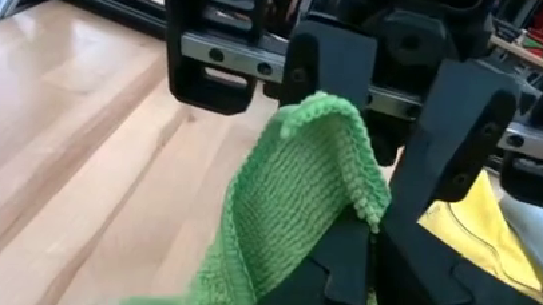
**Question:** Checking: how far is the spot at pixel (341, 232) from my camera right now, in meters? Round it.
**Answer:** About 0.09 meters

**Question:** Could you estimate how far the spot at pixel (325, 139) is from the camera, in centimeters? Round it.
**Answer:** About 10 centimeters

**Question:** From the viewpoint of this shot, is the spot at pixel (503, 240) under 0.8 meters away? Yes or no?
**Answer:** Yes

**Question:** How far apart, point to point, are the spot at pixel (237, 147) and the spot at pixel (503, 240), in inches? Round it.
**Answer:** About 11 inches

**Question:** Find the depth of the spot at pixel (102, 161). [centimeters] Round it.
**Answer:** About 39 centimeters

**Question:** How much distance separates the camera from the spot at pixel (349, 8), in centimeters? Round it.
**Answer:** About 17 centimeters

